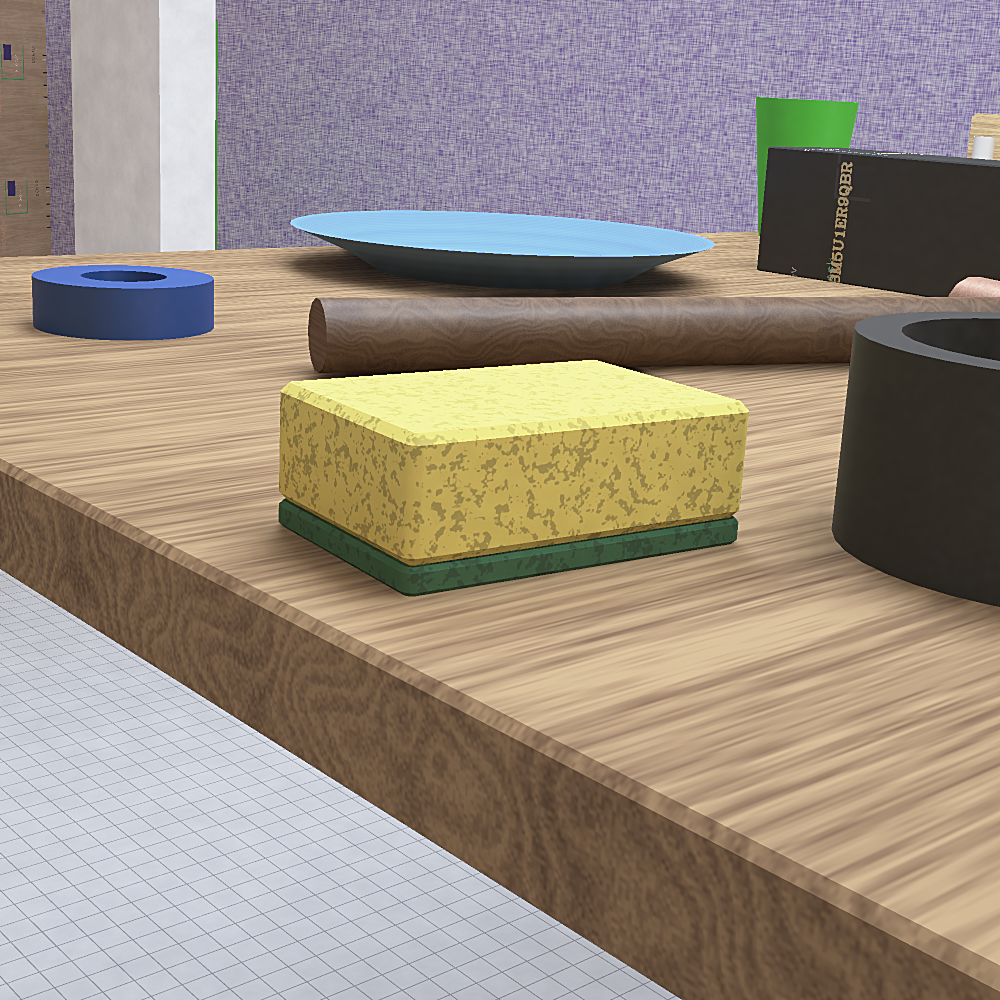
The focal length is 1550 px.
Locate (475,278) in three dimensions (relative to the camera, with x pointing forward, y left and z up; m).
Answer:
(0.748, 0.012, 0.107)

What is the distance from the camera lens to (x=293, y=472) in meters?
0.334

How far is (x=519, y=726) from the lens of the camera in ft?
0.804

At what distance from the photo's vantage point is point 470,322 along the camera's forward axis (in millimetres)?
520

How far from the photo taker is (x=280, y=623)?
29.3 cm

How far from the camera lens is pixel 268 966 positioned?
60.43 inches

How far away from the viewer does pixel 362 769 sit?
0.914 ft

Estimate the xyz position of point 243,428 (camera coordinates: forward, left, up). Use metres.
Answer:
(0.435, 0.072, 0.020)

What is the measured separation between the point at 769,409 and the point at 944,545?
0.184m

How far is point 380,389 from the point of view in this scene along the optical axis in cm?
33.3

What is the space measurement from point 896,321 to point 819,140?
73.5 cm

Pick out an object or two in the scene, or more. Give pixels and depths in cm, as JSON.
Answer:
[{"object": "plate", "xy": [501, 240], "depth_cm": 89.3}, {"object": "sponge", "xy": [507, 471], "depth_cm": 30.6}]

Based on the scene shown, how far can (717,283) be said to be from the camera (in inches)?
32.30

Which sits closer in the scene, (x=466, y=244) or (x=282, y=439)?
(x=282, y=439)

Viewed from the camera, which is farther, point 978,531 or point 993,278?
point 993,278

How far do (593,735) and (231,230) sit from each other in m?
3.921

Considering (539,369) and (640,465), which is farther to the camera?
(539,369)

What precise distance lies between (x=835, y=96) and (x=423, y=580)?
3.205 meters
